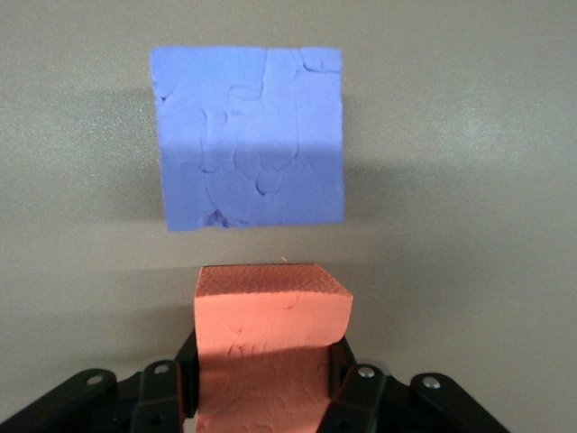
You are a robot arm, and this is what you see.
Q: For a two-finger grasp, how wide is the block at (x=249, y=116)?
A: 60 millimetres.
